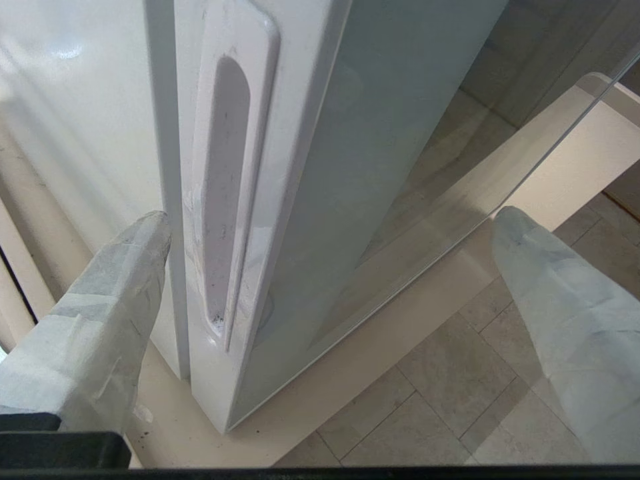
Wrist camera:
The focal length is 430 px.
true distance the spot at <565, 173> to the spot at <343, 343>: 42.5 cm
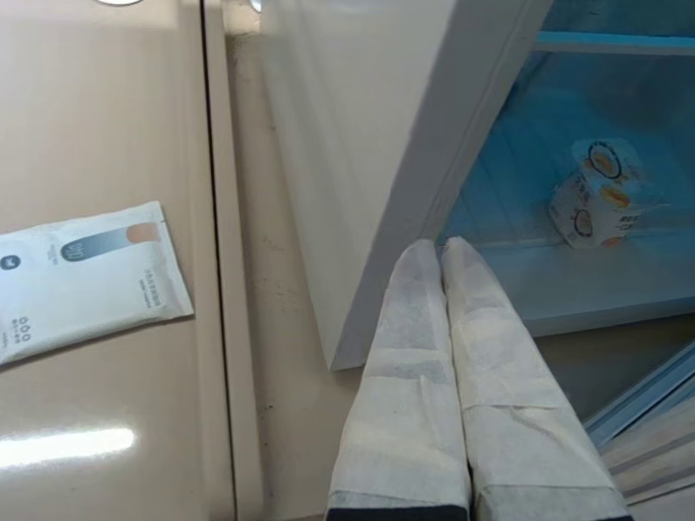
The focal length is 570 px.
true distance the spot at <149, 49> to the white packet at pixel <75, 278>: 25.6 cm
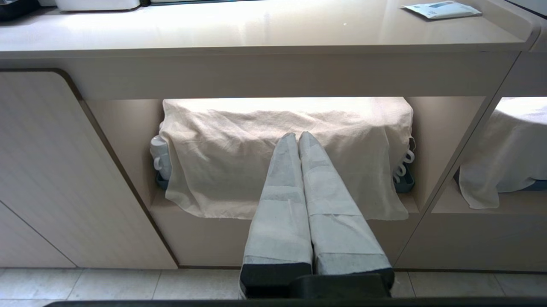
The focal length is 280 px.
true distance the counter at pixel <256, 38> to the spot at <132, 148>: 45.3 cm
